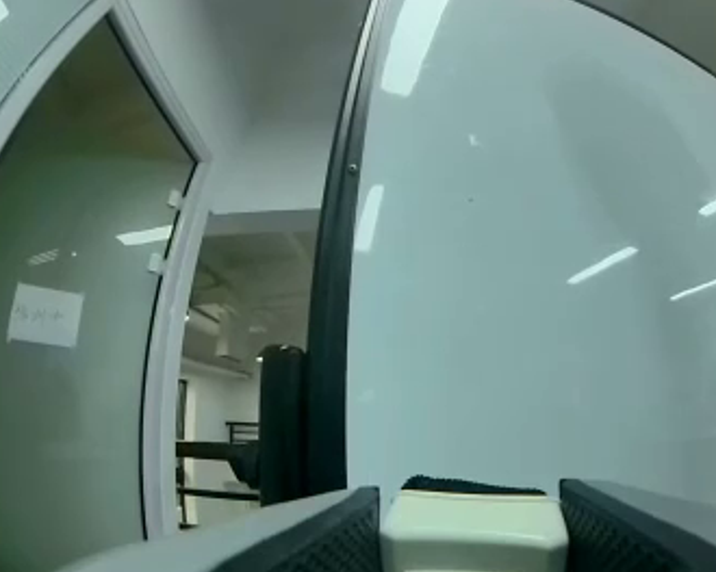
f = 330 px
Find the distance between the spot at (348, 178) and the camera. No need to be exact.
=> Looks like 21cm.
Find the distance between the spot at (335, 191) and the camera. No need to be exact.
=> Looks like 20cm.
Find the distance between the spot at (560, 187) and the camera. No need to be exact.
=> Looks like 21cm.
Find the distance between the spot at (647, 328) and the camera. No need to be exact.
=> Looks like 17cm.
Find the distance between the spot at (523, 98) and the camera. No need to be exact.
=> Looks like 25cm.
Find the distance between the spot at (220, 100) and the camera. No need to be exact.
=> Looks like 173cm.
